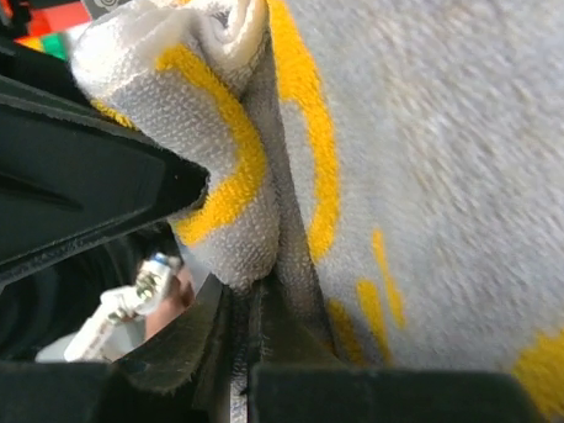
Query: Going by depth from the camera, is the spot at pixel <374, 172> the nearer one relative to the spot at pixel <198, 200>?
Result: yes
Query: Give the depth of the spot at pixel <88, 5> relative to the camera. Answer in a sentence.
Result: From the lens, the spot at pixel <88, 5> is about 28.3 cm away.
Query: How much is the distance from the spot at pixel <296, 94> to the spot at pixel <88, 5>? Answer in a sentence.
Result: The distance from the spot at pixel <296, 94> to the spot at pixel <88, 5> is 23.6 cm.
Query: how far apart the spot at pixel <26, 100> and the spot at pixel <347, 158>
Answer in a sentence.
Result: In the real scene, the spot at pixel <26, 100> and the spot at pixel <347, 158> are separated by 7.5 cm, point to point.
